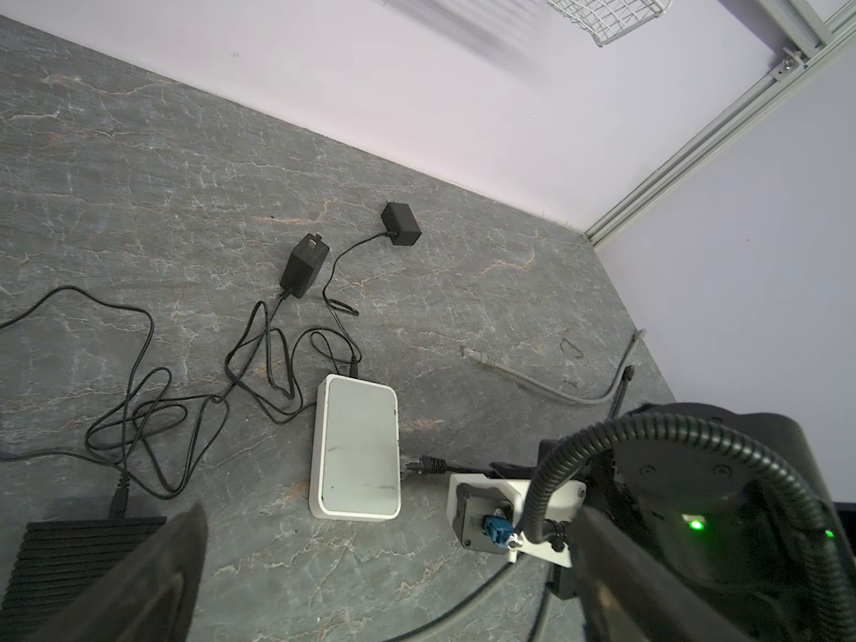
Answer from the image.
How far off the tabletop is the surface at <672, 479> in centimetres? 20.4cm
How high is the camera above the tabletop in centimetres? 30.1cm
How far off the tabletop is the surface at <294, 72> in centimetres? 5.3cm
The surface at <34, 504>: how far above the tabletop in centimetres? 0.0cm
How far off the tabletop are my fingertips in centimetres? 20.5cm
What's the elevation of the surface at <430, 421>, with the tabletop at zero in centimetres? 0.0cm
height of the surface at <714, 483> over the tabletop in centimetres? 21.7cm
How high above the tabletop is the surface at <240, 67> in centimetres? 3.2cm
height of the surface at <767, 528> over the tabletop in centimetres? 22.0cm
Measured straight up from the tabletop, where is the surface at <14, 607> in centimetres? 2.9cm
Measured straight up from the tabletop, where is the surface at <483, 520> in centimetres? 9.8cm
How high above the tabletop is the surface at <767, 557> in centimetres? 21.3cm
